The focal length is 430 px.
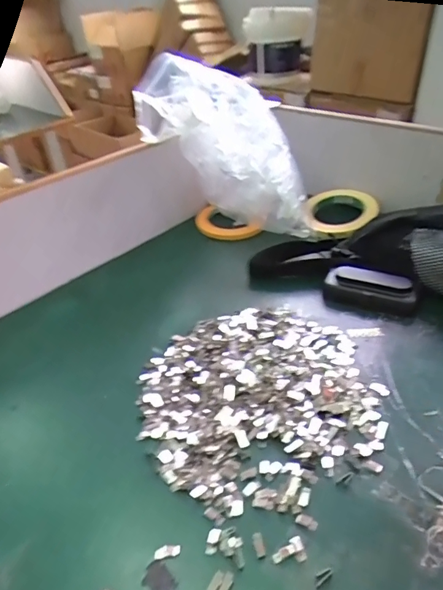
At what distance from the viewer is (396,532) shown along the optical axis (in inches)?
11.65

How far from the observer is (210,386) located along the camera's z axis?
15.34 inches

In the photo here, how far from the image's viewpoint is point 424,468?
1.093 feet

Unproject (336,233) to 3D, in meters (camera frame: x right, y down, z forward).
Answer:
(0.161, -0.086, 0.600)

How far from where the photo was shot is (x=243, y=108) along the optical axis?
568 millimetres

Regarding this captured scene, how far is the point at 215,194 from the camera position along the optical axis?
0.61 meters

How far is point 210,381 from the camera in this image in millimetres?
393

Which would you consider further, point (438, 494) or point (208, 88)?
point (208, 88)

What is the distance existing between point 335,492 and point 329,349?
0.15 meters

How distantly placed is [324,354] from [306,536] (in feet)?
0.57

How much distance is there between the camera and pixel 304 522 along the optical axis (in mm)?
304

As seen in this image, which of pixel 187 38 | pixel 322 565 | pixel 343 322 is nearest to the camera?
pixel 322 565

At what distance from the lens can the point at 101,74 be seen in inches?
91.77

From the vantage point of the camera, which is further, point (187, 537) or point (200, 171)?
point (200, 171)

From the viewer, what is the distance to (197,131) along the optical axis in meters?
0.54

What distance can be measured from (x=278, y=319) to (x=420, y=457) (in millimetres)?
187

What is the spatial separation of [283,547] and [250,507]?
0.04 metres

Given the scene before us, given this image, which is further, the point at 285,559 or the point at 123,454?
the point at 123,454

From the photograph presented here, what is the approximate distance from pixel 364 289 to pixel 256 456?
23.2cm

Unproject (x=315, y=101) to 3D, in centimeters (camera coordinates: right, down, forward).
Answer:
(31.4, -64.5, 143.0)

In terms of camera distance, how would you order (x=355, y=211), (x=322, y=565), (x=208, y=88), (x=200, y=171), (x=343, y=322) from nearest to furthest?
(x=322, y=565) → (x=343, y=322) → (x=208, y=88) → (x=200, y=171) → (x=355, y=211)

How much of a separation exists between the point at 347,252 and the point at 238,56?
1.63 meters

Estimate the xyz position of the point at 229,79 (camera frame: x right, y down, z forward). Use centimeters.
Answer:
(1.1, -28.1, 56.0)
